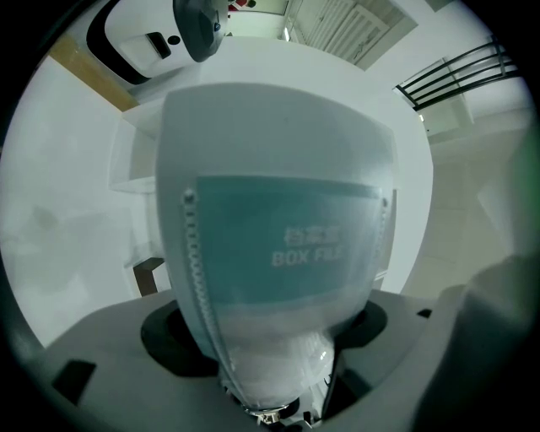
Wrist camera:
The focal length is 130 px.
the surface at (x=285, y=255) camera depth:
4.8 centimetres
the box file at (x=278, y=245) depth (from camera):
4.7 centimetres
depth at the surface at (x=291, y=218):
4.6 centimetres
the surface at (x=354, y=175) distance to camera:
4.9 centimetres
